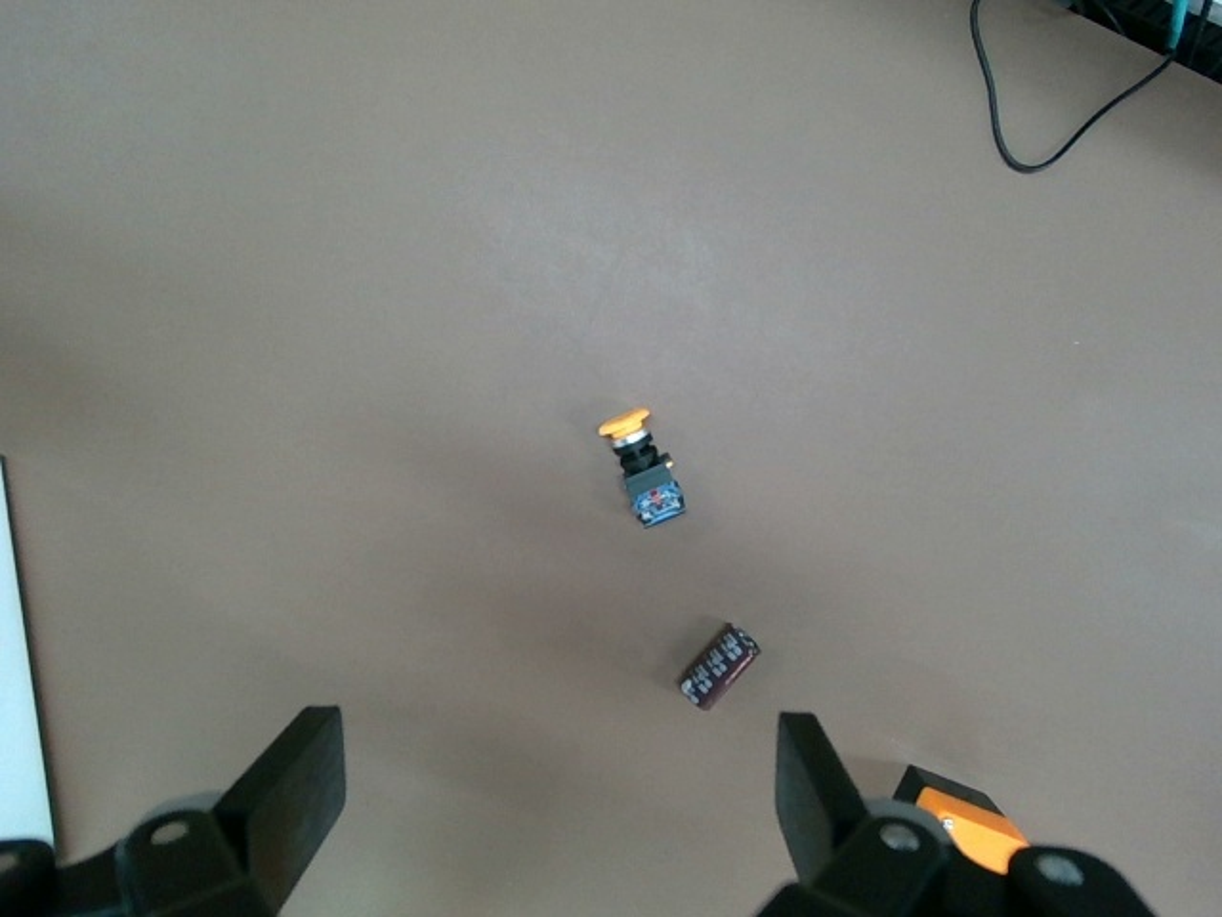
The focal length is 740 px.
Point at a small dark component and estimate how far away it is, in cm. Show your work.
Location: (720, 663)
Edge pixels: (688, 700), (746, 634)
Size in the image = √((746 − 688)² + (700 − 634)²) = 88 px
Actual size ≈ 6.5 cm
Depth = focal length × actual size / size in the image = 740 × 6.5 / 88 = 54.7 cm
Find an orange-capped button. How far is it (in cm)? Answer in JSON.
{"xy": [644, 470], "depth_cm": 52.3}
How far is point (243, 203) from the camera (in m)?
0.527
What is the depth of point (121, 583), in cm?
56.2
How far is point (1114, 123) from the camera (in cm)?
51.4
